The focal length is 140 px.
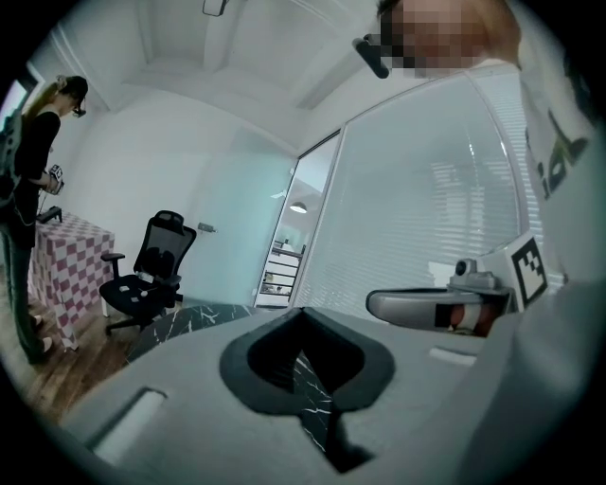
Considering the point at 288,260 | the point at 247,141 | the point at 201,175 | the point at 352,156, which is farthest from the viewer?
the point at 288,260

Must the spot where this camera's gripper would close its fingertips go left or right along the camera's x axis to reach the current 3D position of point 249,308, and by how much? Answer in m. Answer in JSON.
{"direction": "left", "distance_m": 0.312}

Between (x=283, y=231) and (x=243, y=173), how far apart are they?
1.85 m

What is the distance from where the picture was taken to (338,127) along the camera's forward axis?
3.950 feet

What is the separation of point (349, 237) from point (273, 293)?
1.89 m

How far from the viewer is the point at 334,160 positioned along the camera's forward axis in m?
1.12

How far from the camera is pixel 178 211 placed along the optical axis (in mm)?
1246

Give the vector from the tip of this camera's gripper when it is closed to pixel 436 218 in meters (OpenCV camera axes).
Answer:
(0.522, -0.144, 0.344)

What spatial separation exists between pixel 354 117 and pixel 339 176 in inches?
26.32

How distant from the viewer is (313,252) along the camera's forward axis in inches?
40.42

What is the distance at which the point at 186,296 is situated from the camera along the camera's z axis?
1359 millimetres

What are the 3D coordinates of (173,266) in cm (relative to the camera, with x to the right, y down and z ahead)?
(-113.3, 22.5, 98.9)

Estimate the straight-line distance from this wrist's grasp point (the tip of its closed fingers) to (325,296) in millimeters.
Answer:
779

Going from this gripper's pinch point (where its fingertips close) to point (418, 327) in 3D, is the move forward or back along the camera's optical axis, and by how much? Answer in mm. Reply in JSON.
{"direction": "back", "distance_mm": 23}

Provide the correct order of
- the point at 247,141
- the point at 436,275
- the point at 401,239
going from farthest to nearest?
1. the point at 247,141
2. the point at 401,239
3. the point at 436,275

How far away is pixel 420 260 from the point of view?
0.47m

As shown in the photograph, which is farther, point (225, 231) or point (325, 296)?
point (225, 231)

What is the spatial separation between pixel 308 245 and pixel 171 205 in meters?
1.52

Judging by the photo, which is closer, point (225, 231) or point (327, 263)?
point (327, 263)

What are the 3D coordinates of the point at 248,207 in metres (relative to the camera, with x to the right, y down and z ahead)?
(-0.668, -0.399, 1.645)

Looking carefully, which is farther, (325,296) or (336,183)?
(336,183)

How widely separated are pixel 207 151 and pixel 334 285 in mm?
1881

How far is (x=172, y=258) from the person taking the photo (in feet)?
3.29

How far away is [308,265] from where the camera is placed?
103.9 centimetres

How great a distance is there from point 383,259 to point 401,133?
76.6 cm

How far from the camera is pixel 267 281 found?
2.26m

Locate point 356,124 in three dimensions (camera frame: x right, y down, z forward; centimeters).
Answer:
(45.3, -100.7, 100.1)
